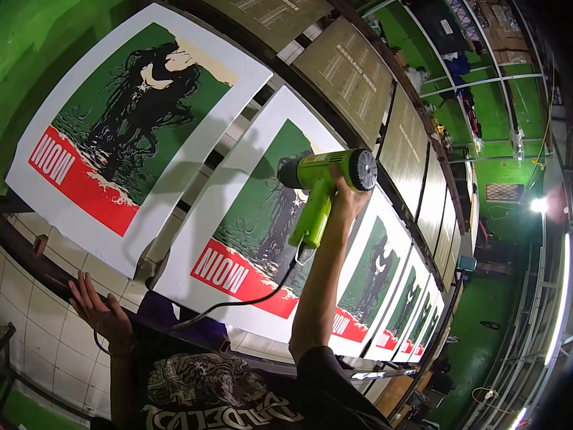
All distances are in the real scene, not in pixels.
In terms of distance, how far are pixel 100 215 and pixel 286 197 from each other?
447 mm

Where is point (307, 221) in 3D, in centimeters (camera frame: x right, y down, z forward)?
(3.2, 0.9, 34.0)

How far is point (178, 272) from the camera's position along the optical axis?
0.435 meters

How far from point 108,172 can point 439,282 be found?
2.350 metres

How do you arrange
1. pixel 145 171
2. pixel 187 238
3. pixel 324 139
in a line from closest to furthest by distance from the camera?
pixel 145 171, pixel 187 238, pixel 324 139

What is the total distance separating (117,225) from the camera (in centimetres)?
35.1

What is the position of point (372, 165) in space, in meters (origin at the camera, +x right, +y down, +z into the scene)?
(0.150, -0.085, 0.355)

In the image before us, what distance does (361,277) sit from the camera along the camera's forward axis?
788mm

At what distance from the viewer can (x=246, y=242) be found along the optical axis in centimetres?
52.3

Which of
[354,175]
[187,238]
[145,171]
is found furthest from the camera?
[187,238]

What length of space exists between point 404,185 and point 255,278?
0.837m

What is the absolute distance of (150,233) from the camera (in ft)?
1.276

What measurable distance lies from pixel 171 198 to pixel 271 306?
1.270ft

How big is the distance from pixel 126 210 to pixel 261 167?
0.333 m

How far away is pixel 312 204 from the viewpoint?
358mm

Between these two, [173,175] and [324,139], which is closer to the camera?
[173,175]

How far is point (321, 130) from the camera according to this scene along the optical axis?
0.640 meters

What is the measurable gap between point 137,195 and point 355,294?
30.53 inches

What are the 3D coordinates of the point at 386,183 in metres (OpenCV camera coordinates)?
(0.464, -0.146, 0.938)

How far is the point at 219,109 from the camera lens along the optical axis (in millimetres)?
462

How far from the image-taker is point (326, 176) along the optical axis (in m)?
0.371
